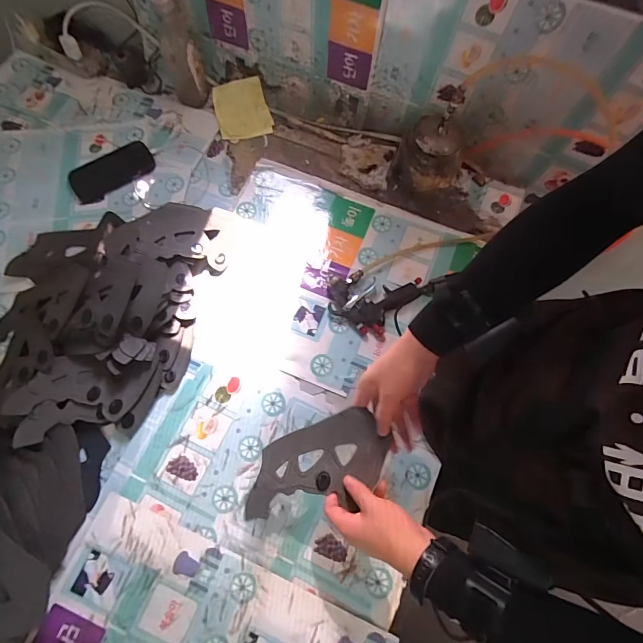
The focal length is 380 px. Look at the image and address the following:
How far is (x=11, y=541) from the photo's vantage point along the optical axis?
20.52 inches

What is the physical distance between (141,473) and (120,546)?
4.12 inches

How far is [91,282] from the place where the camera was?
0.649m

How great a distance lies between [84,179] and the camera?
79.5 centimetres

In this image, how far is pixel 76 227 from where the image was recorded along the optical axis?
754 millimetres

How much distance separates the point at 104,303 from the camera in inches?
24.78

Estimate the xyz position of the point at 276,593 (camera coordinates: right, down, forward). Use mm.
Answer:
(-65, 398, 542)

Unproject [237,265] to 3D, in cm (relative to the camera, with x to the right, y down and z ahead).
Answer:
(-16.0, -10.6, 72.4)

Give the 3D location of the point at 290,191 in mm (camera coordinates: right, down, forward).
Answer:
(-65, -266, 785)

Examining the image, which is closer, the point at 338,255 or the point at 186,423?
the point at 186,423

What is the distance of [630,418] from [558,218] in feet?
0.752

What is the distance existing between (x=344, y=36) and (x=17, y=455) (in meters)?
0.901

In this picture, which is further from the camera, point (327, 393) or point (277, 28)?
point (277, 28)

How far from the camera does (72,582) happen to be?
539 millimetres

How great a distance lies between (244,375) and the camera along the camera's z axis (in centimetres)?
65.7

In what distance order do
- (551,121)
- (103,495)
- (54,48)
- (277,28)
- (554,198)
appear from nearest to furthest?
(554,198) < (103,495) < (551,121) < (277,28) < (54,48)

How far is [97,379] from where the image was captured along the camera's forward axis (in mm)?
624

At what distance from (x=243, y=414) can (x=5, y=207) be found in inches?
26.35

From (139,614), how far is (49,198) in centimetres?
78.5

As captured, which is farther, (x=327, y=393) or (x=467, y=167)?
(x=467, y=167)

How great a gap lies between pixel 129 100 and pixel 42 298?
1.685ft

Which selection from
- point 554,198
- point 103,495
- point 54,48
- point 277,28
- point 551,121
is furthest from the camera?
point 54,48

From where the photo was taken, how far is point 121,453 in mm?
606
